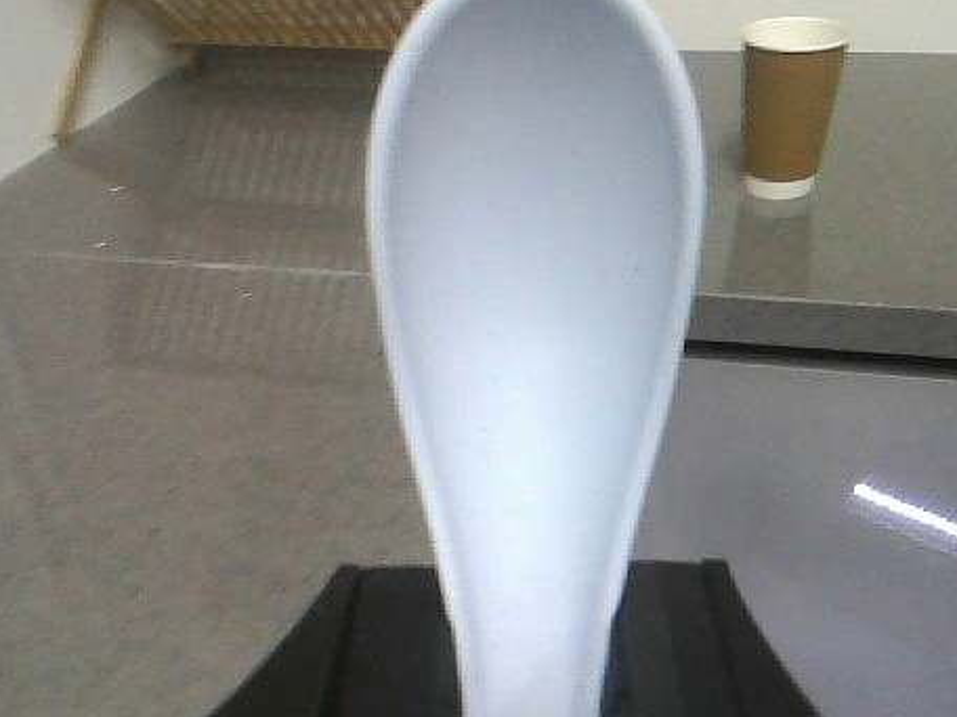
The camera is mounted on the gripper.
1. The cup: how wide? Report lengths in mm. Number only.
70
2. From this vantage point, how far off is the cup? Report lengths in mm. Number only.
805
